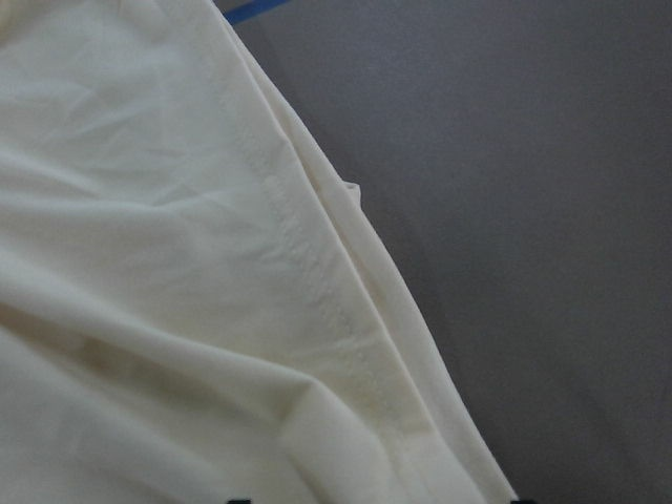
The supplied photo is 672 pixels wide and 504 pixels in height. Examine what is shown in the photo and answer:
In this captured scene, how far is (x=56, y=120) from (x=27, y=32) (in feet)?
0.228

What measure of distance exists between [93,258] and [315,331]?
103mm

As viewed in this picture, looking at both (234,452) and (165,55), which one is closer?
(234,452)

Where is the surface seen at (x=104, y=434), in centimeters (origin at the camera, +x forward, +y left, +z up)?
(18.1, 8.7, -6.9)

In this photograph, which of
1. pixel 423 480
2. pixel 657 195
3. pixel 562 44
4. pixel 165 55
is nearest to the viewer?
pixel 423 480

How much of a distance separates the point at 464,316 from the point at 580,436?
0.052 meters

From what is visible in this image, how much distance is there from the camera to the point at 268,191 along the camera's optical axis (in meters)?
0.207

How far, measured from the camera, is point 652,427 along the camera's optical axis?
0.509ft

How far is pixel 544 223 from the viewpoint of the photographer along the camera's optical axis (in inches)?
7.23

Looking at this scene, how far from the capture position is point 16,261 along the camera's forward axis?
0.686 ft

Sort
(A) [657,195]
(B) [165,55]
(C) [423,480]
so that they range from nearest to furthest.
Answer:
(C) [423,480]
(A) [657,195]
(B) [165,55]

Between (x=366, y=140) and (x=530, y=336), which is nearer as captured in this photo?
(x=530, y=336)

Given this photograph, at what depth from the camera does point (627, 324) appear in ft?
0.548

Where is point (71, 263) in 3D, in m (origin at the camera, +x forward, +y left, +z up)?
(0.208, 0.114, -0.005)

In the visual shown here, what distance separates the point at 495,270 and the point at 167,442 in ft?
0.445

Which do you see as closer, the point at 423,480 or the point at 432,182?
the point at 423,480

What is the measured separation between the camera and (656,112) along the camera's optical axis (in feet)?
0.626

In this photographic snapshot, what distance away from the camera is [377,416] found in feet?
0.553

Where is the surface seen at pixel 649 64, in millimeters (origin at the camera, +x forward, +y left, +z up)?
(200, -129, 77)

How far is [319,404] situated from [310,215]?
7.5 centimetres

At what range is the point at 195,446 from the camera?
176 millimetres

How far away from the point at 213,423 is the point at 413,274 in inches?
3.63

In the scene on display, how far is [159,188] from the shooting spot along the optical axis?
21.5 centimetres
